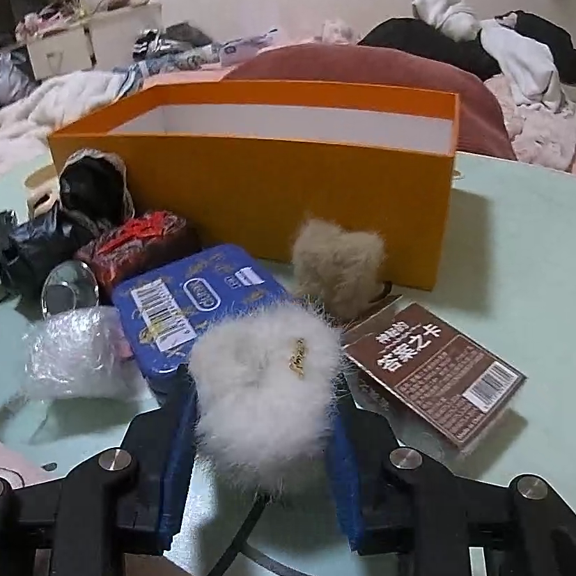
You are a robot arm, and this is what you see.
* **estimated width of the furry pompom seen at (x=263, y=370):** 3 centimeters.
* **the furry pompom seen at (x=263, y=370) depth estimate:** 11 centimeters.
